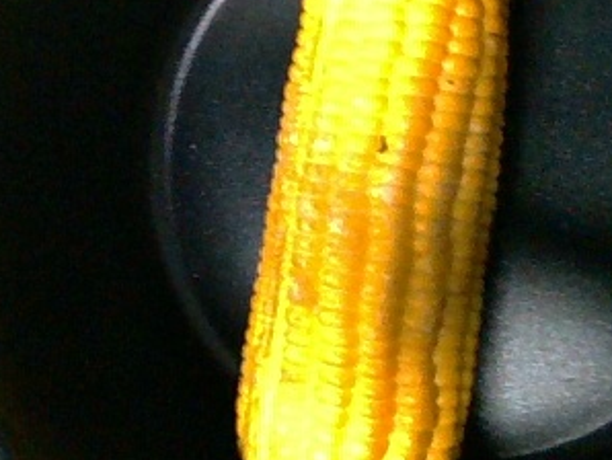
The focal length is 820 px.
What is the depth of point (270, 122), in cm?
22.6
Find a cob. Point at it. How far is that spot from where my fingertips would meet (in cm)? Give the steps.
Where the fingertips would meet: pixel (280, 296), depth ≈ 10.0 cm
Cob: pixel (383, 165), depth ≈ 16.6 cm
Ahead = object depth − fingertip depth = 16.6 − 10.0 = 6.6 cm
Right of the fingertips ≈ 2.6 cm
Down from the fingertips ≈ -1.2 cm
Straight-line distance = √(ahead² + right² + down²) = √(6.6² + 2.6² + (-1.2)²) = 7.2 cm
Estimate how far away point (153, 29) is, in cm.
22.8
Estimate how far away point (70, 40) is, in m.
0.204
